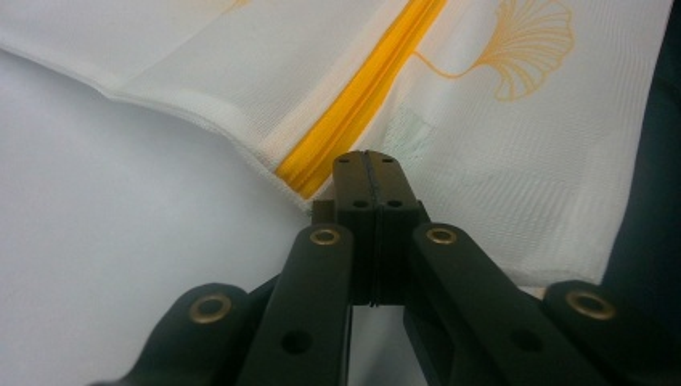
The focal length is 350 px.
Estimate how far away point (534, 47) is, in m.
0.129
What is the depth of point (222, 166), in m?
0.122
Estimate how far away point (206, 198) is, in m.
0.116
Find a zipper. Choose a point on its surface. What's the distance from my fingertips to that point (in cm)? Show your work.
Where the fingertips would meet: at (371, 199), depth ≈ 11.2 cm
Zipper: at (304, 171), depth ≈ 10.0 cm
Ahead = object depth - fingertip depth = 10.0 - 11.2 = -1.2 cm
Right of the fingertips ≈ -2.0 cm
Down from the fingertips ≈ -0.8 cm
Distance = √(ahead² + right² + down²) = √((-1.2)² + (-2.0)² + (-0.8)²) = 2.5 cm
